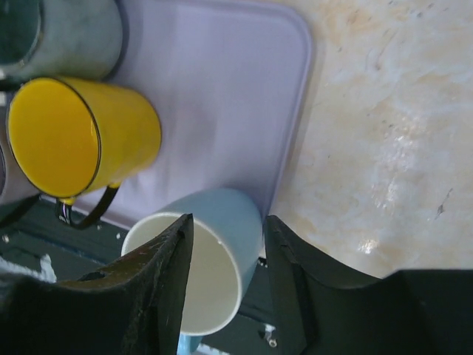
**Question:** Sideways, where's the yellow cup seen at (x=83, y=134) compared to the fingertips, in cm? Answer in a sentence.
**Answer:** Compared with the fingertips, the yellow cup seen at (x=83, y=134) sits off to the side by 14.1 centimetres left.

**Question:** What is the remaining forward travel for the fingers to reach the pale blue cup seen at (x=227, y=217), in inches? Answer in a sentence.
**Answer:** For the fingertips to be even with the pale blue cup seen at (x=227, y=217), the arm must advance 1.0 inches.

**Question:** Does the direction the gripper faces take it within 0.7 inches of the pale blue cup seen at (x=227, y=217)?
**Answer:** No.

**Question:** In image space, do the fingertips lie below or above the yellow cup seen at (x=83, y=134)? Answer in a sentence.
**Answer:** The fingertips appear below the yellow cup seen at (x=83, y=134) in the picture.

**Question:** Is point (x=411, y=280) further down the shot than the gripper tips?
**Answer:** Yes.

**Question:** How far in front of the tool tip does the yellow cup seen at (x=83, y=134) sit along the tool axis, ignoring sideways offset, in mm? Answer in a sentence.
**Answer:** The gripper's remaining advance to be level with the yellow cup seen at (x=83, y=134) is 127 millimetres.

